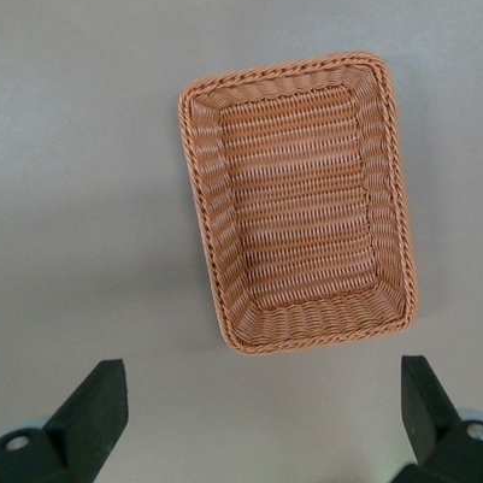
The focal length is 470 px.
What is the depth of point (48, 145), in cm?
60.3
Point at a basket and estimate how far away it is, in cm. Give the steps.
Pixel: (290, 146)
Opposite edges: (279, 65), (328, 343)
Size in the image = √((328 − 279)² + (343 − 65)²) = 282 px
Real size ≈ 33.9 cm
Distance from the camera = focal length × real size ÷ size in the image = 470 × 33.9 ÷ 282 = 56.5 cm
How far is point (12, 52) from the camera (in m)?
0.582
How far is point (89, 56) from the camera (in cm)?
58.1
